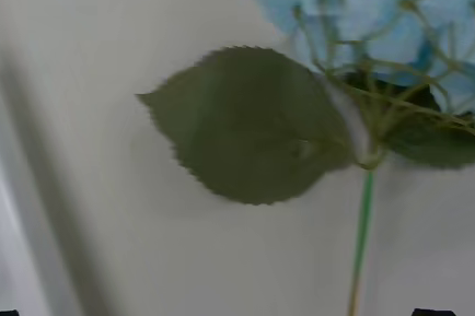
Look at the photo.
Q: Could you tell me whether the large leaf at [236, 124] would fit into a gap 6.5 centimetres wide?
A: No.
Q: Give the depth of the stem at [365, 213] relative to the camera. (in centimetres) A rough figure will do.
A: 22
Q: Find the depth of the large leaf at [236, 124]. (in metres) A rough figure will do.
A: 0.24
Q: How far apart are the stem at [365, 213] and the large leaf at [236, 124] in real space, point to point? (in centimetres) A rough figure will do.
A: 8
